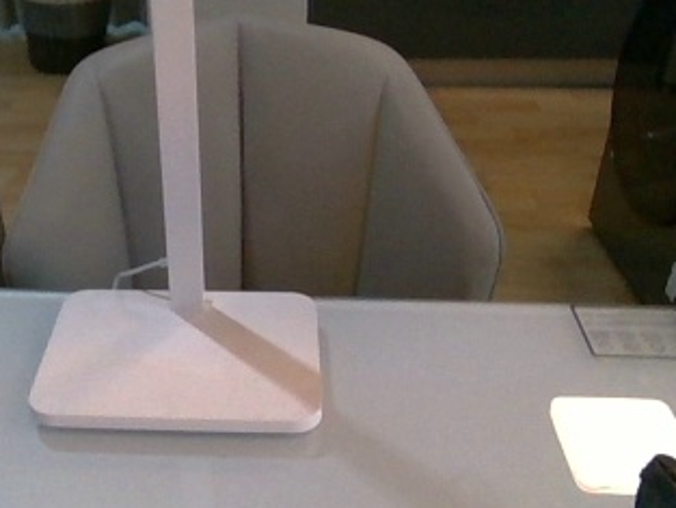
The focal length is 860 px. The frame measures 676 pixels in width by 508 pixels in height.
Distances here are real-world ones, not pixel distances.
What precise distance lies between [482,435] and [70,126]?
0.531 m

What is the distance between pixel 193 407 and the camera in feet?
2.060

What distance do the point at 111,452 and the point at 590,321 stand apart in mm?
435

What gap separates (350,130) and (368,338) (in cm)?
28.1

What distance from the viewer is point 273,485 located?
0.595 m

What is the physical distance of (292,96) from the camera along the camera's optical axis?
94.6 cm

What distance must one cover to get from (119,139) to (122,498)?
0.453 m

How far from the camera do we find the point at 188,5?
608mm

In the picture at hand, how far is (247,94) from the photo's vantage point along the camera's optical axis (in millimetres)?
957

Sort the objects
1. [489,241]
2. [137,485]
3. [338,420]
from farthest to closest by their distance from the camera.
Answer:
[489,241] > [338,420] > [137,485]

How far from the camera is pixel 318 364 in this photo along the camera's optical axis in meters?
0.685

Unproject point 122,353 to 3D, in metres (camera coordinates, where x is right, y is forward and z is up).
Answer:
(-0.174, 0.678, -0.080)

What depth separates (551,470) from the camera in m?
0.632

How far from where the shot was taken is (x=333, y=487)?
598 millimetres

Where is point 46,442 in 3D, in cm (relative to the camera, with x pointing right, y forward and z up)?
(-21.5, 61.0, -14.0)

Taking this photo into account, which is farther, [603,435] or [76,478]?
[603,435]

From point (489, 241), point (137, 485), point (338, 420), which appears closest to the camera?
point (137, 485)

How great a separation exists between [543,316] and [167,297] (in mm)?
336

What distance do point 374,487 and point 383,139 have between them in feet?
1.451

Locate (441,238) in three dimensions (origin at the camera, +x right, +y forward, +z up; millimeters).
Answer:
(105, 922, 15)

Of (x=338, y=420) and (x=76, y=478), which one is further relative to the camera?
(x=338, y=420)

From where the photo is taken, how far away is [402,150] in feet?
3.051

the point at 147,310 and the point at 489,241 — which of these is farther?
the point at 489,241
